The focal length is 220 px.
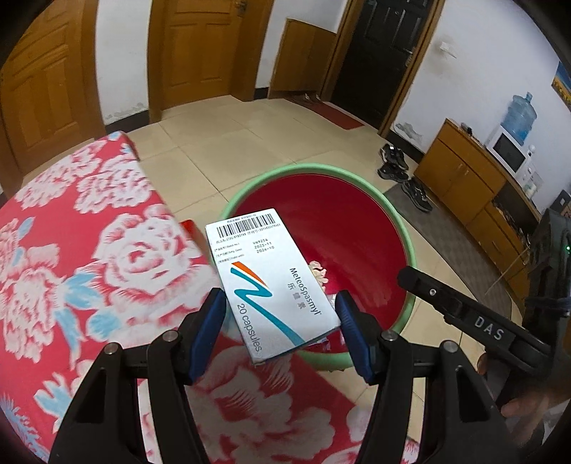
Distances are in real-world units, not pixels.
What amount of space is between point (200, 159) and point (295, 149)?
602 millimetres

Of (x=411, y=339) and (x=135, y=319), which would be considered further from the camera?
(x=411, y=339)

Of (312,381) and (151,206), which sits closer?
(312,381)

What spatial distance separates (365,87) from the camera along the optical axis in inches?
73.10

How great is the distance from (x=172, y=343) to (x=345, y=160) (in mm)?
1529

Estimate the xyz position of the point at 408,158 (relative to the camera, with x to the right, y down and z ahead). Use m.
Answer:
(1.209, -0.744, 1.760)

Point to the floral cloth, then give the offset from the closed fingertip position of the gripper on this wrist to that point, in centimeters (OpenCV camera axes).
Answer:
[107,256], offset (-14.5, -1.8, 0.8)

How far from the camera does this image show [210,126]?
1.347 meters

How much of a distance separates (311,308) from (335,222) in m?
0.262

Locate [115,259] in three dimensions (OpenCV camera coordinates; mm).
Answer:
(-136, 19, 140)

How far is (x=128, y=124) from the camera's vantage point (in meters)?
1.129

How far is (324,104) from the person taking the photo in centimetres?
213.3

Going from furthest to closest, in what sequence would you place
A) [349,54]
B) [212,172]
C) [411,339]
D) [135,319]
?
[349,54] > [212,172] > [411,339] > [135,319]

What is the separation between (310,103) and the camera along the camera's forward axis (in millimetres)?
2034

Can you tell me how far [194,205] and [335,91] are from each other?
7.457 feet

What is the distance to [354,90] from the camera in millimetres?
1972

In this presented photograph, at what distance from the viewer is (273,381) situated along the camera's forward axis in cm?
11.6

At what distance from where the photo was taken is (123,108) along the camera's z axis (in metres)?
1.019
